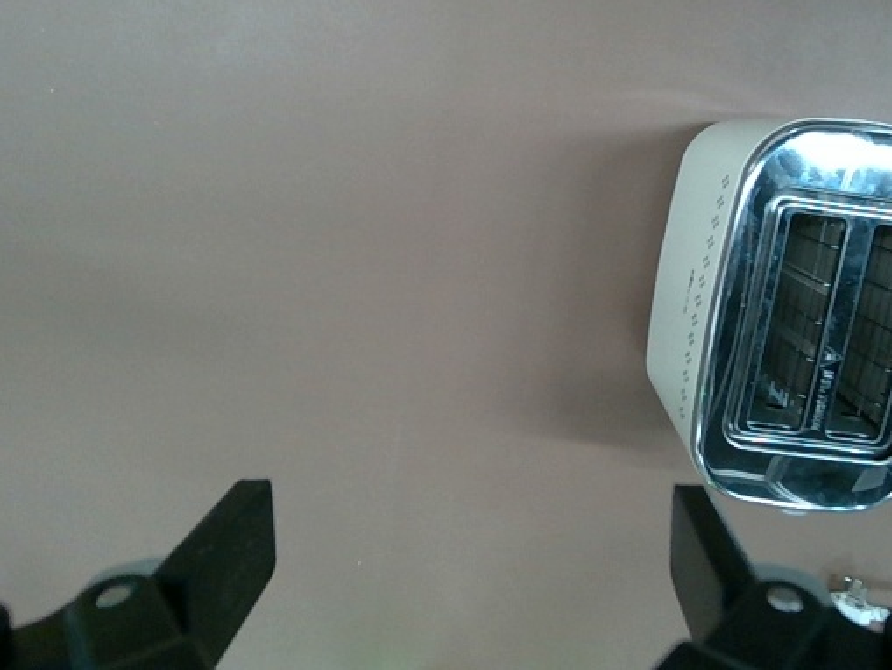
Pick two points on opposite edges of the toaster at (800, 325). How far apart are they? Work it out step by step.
Physical size ≈ 24.3 cm
Opposite edges: (762, 503), (845, 122)
Size in the image = √((845 - 762)² + (503 - 122)²) = 390 px
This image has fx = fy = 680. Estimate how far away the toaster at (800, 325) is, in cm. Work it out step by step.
Distance = focal length × physical size / size in the image = 680 × 24.3 / 390 = 42.4 cm
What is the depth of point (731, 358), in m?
0.421
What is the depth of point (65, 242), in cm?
57.5
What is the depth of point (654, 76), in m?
0.560
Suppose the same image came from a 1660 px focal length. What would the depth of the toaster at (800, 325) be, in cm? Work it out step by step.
Distance = focal length × physical size / size in the image = 1660 × 24.3 / 390 = 103.4 cm
